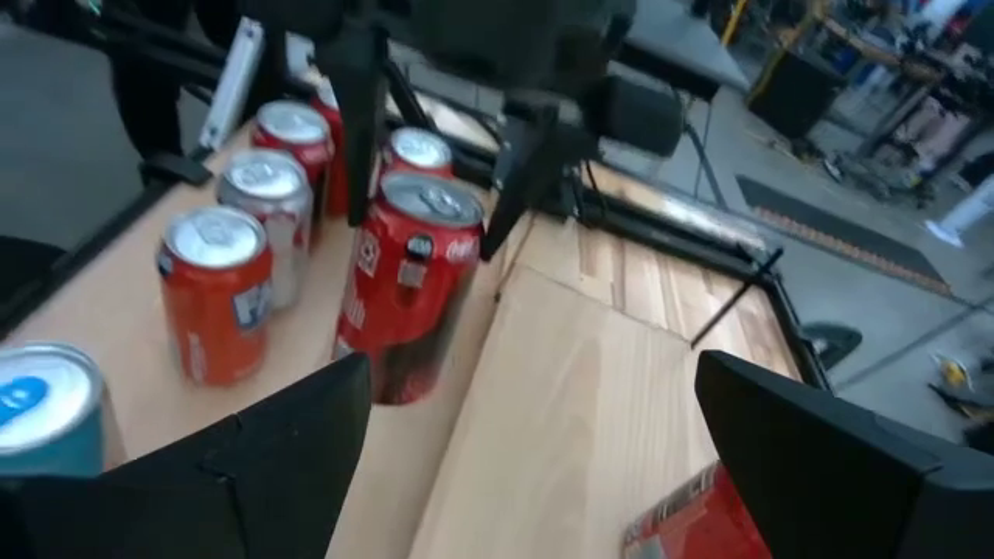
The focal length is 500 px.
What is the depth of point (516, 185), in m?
0.238
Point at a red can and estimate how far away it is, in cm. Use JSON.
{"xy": [215, 255], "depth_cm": 29.6}
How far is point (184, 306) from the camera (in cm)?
30.2
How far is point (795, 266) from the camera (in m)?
2.636
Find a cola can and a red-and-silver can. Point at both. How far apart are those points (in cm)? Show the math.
Cola can: at (322, 107), depth: about 45.7 cm
Red-and-silver can: at (415, 255), depth: about 23.2 cm
Difference in the image plane: about 19.0 cm
Depth difference = 45.7 - 23.2 = 22.5 cm
Straight-line distance = sqrt(difference in the image plane^2 + depth difference^2) = sqrt(19.0^2 + 22.5^2) = 29.4 cm
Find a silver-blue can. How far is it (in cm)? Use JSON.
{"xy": [50, 374], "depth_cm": 20.6}
